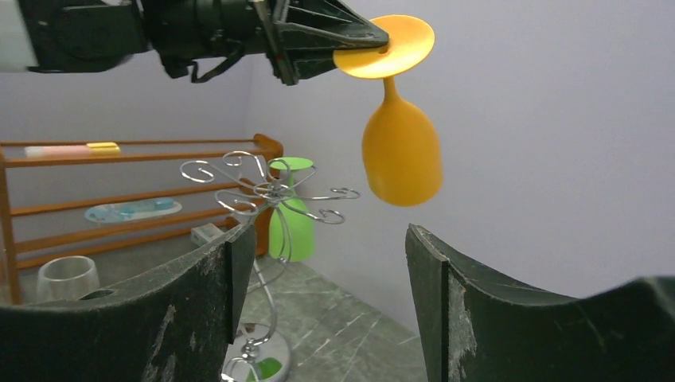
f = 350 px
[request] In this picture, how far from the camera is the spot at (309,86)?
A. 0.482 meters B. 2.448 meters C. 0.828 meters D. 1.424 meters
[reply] C
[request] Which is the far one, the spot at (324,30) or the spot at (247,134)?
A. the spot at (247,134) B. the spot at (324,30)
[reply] A
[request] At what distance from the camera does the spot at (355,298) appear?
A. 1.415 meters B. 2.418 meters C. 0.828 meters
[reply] C
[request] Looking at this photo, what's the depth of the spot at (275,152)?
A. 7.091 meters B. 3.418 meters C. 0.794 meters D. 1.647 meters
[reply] C
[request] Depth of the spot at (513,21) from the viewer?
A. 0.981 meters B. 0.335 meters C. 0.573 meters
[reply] C
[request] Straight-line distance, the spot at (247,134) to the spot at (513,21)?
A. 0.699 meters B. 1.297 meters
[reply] A
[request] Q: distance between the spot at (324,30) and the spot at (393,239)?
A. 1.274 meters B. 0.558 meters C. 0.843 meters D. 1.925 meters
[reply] B
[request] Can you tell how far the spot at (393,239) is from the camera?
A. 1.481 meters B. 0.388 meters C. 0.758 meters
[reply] C
